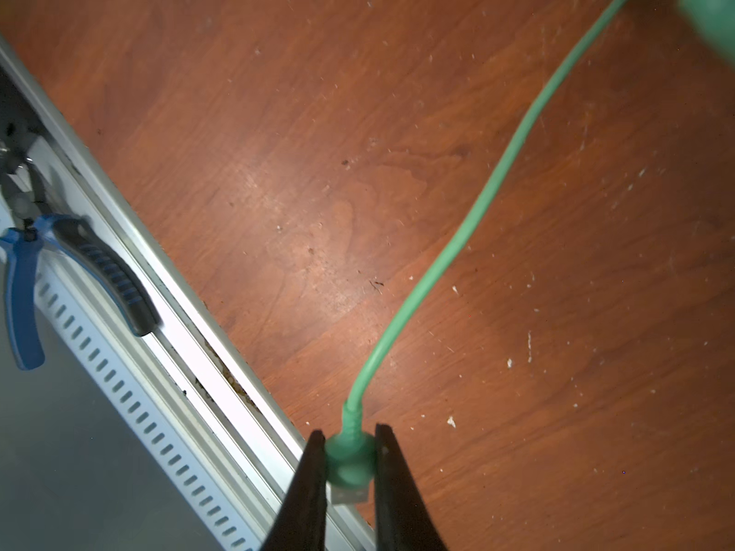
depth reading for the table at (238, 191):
8.3 inches
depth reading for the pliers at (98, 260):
8.9 inches
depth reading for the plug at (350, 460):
3.3 inches
